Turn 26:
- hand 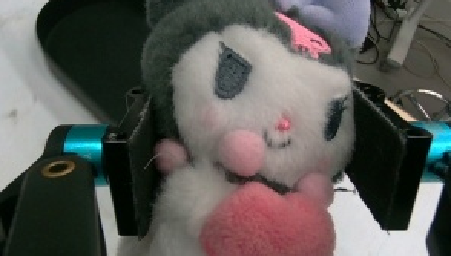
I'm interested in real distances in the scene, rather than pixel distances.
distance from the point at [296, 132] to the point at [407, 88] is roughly 148.1 cm
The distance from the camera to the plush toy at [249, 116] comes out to 8.6 cm.
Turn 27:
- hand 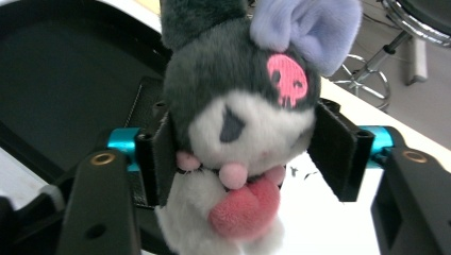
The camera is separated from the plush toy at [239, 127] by 8.8 cm.
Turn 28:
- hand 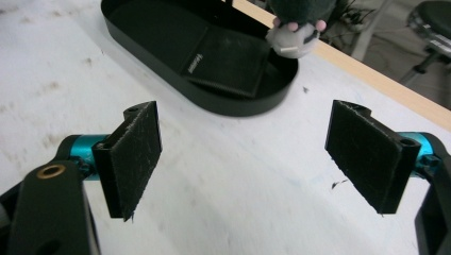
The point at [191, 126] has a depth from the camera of 24.6 cm.
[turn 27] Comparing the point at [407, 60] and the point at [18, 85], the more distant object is the point at [407, 60].
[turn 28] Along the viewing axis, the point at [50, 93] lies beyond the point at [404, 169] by 17.9 cm.
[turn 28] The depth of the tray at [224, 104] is 24.4 cm.
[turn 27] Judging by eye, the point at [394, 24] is 151.3 cm from the camera.
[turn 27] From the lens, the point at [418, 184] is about 6.1 cm away.
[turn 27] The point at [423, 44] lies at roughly 135.4 cm from the camera.
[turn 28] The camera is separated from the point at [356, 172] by 9.0 cm.
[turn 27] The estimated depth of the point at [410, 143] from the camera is 26.4 cm.
